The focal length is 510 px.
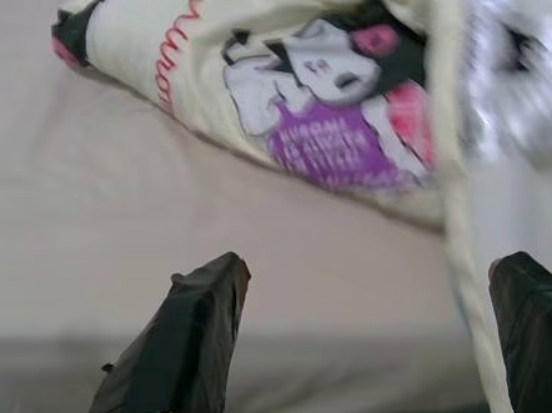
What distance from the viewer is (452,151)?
32.7 centimetres

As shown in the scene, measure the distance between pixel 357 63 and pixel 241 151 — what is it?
0.438ft

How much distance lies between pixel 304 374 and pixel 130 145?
29.8 cm

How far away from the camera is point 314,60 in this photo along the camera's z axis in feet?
1.46

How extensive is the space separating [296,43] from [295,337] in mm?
258

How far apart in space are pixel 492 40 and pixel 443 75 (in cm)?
3.8

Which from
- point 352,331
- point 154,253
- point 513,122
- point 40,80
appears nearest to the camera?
point 513,122

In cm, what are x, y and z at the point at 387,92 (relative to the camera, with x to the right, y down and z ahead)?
(8.9, -9.1, 40.0)

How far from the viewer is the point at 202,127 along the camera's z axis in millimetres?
497

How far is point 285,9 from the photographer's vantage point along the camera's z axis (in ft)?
1.56

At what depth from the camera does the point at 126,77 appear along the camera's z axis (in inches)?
21.99

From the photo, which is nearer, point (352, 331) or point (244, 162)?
point (352, 331)

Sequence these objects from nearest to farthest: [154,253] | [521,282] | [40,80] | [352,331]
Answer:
[521,282] → [352,331] → [154,253] → [40,80]

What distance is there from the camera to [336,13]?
0.46 m

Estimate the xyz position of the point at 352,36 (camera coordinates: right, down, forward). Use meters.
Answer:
(0.067, -0.147, 0.438)

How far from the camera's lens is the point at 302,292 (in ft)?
1.30

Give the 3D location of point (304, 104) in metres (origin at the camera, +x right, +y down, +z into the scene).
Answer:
(0.024, -0.085, 0.425)

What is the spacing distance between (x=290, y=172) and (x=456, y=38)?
18.6cm

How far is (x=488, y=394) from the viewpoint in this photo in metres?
0.30

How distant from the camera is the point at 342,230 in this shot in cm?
41.7

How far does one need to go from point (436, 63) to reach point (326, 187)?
14.4 centimetres

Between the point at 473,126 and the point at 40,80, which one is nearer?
the point at 473,126

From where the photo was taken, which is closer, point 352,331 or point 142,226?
point 352,331
